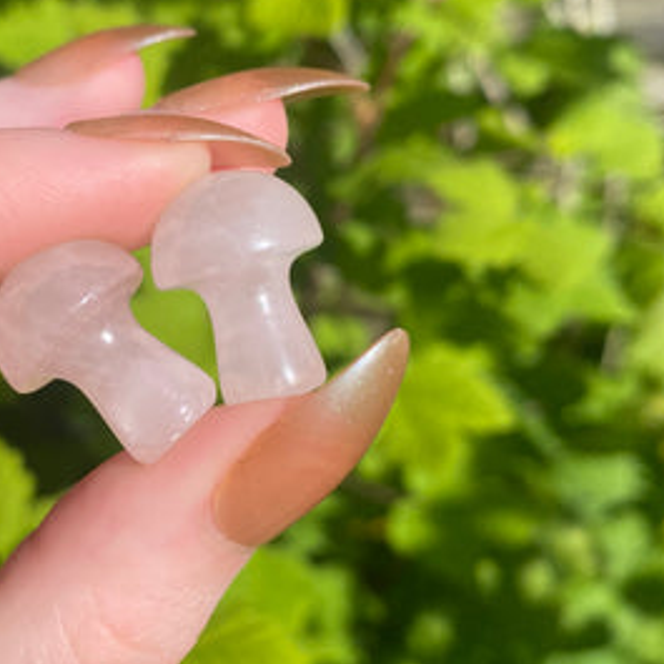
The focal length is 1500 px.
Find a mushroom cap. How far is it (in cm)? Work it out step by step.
Location: (231, 226)
Opposite edges: (151, 251), (309, 204)
Size in the image = sqrt((309 - 151)^2 + (251 - 204)^2) = 165 px
Actual size: about 1.5 cm
Depth = focal length * actual size / size in the image = 1500 * 1.5 / 165 = 13.6 cm
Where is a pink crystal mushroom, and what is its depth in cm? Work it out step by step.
Location: (244, 276)
Opposite edges: (214, 176), (279, 394)
Size in the image = sqrt((279 - 214)^2 + (394 - 176)^2) = 227 px
Actual size: about 2.0 cm
Depth = focal length * actual size / size in the image = 1500 * 2.0 / 227 = 13.2 cm
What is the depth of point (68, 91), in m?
0.174
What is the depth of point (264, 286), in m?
0.135
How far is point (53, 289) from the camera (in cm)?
13.3
